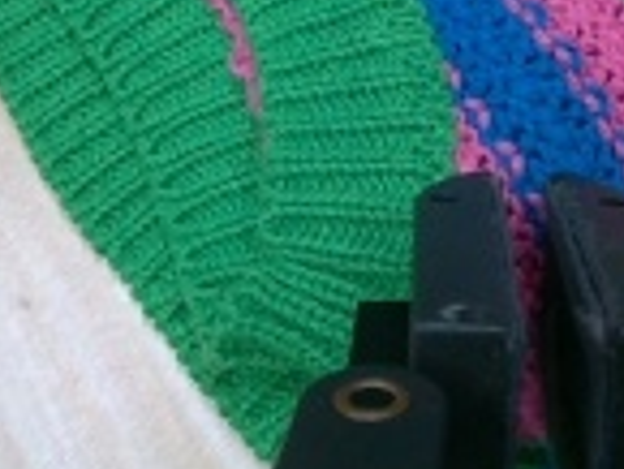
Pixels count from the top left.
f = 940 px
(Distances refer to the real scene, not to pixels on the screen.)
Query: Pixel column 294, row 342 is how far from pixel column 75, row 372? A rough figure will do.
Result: ~5 cm.
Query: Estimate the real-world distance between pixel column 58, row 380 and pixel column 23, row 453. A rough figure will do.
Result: ~1 cm.
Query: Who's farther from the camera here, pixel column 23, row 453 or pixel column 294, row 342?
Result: Pixel column 23, row 453.
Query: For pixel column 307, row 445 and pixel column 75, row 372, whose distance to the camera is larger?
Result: Pixel column 75, row 372.
